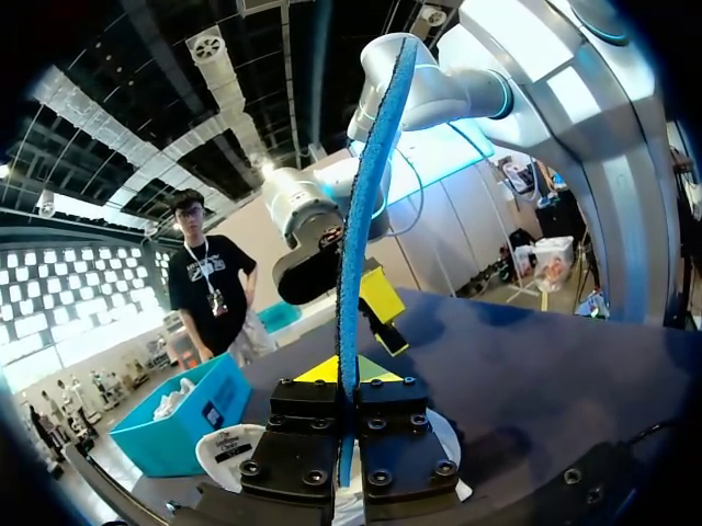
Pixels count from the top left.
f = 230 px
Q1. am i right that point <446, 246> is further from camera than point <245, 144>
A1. no

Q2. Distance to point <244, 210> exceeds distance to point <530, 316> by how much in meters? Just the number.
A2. 1.82

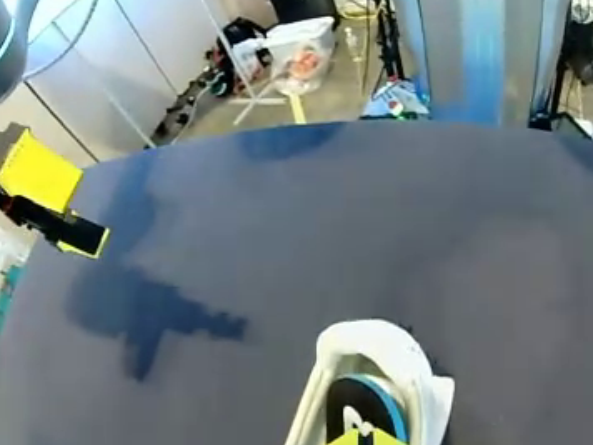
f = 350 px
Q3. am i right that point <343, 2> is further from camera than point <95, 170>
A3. yes

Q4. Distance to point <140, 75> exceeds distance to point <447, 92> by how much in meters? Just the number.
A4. 1.40

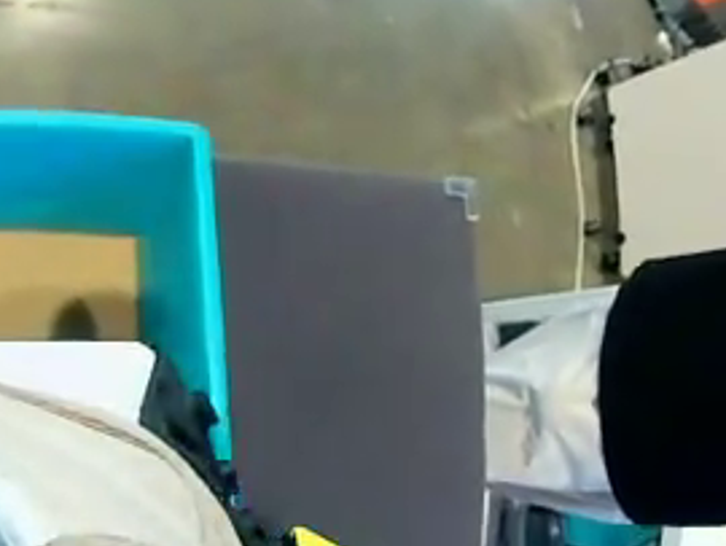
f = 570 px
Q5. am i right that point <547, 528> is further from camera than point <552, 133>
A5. no

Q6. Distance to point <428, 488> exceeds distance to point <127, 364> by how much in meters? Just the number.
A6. 0.36

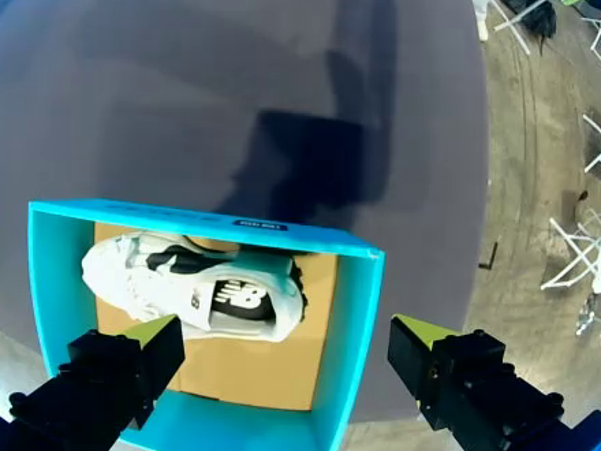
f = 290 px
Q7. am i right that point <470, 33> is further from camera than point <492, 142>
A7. no

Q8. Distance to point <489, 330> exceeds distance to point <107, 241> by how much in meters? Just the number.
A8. 1.02

